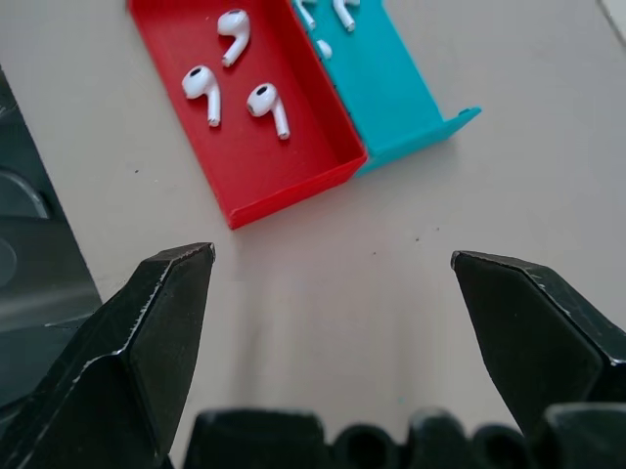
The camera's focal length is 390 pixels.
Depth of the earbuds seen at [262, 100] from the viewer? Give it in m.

around 0.204m

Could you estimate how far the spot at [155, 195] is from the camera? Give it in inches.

around 7.7in

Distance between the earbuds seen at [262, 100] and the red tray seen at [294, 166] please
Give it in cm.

around 3.9cm

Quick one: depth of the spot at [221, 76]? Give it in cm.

around 21.2cm

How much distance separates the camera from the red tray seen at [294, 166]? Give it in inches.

around 8.2in

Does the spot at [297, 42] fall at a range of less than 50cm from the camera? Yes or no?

yes

